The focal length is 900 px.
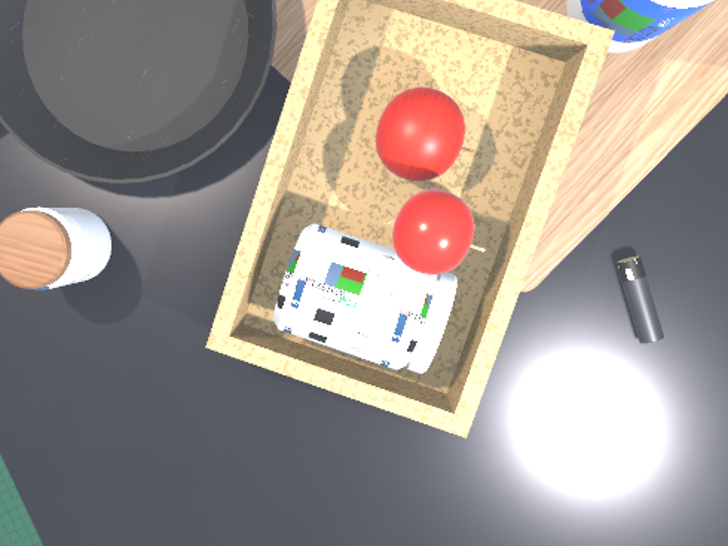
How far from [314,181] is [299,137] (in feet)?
0.163

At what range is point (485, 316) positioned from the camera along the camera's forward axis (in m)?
0.666

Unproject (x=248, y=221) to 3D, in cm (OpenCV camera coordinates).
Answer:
(-8.3, -3.7, 64.4)

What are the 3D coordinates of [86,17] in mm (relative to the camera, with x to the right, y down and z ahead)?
(-222, -207, 705)

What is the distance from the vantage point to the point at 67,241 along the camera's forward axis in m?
0.619

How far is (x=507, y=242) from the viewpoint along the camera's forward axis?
68.3cm

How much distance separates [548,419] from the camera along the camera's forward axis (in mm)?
727

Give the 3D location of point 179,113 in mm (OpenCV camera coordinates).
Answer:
(-148, -128, 710)

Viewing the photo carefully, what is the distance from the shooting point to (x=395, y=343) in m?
0.640

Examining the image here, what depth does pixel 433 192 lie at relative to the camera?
627 mm

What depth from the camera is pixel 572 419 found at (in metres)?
0.727

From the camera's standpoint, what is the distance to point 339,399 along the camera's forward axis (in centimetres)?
72.8

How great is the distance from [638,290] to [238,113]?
1.085 ft

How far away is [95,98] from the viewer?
710mm
